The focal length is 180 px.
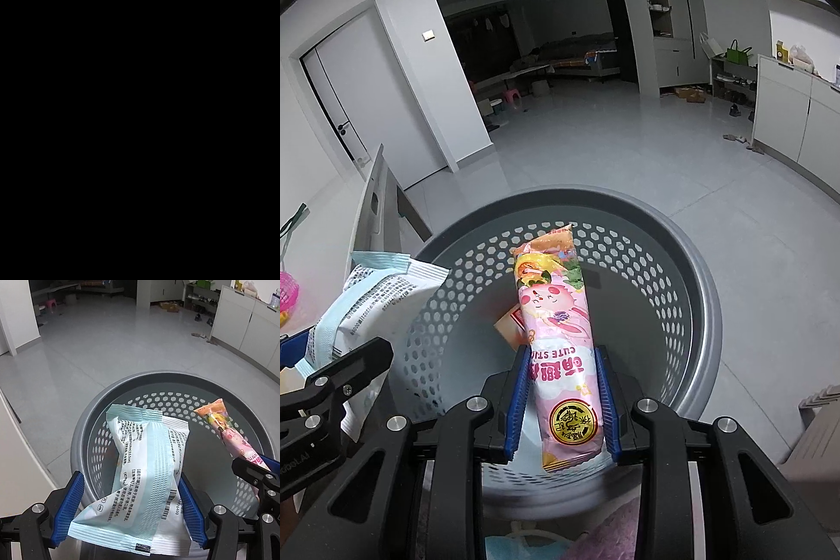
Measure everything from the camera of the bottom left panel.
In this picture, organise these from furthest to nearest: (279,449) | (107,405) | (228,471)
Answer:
(279,449), (228,471), (107,405)

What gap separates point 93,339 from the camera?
1860mm

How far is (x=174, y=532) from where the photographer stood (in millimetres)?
88

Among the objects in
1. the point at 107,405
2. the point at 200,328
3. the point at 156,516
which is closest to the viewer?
the point at 156,516

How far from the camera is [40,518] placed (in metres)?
0.059

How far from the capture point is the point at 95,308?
2832 mm

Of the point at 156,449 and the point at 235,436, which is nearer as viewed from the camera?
the point at 156,449

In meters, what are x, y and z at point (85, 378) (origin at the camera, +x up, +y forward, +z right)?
(0.347, 1.368, -0.441)

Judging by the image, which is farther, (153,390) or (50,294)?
(50,294)

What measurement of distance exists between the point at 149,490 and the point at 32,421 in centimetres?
122.3

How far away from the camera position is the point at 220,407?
0.188 meters

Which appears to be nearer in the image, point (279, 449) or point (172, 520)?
point (172, 520)

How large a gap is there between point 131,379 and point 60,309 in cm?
389.9

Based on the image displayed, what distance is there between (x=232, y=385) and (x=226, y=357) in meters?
0.574

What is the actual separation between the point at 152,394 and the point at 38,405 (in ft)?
3.834

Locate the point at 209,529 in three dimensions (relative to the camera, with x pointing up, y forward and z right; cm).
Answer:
(-4.7, 6.1, 3.1)

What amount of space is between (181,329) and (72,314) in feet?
6.247

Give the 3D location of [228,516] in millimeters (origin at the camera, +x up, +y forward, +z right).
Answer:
(-43, 63, 41)

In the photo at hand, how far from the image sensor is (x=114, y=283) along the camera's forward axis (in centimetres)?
320.4

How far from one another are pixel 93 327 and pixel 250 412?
241.7 centimetres

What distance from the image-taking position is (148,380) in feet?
0.872

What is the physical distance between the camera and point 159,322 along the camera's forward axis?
92.59 inches

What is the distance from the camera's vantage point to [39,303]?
2893mm
